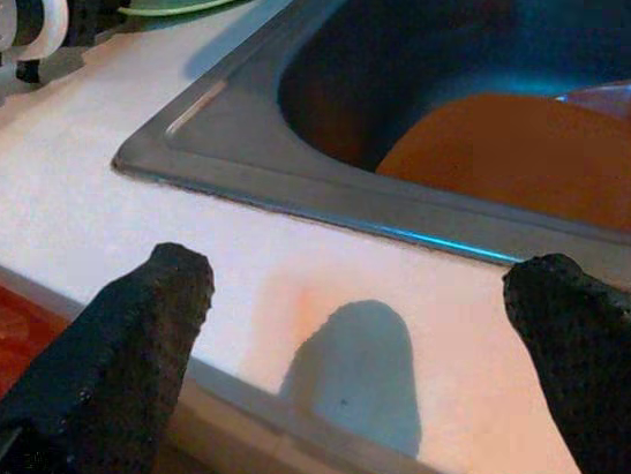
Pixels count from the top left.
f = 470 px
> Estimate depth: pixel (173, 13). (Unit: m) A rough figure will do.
0.35 m
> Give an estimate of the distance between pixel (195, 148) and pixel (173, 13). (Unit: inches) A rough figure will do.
7 in
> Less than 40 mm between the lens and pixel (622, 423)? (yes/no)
No
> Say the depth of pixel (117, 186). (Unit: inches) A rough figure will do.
9 in
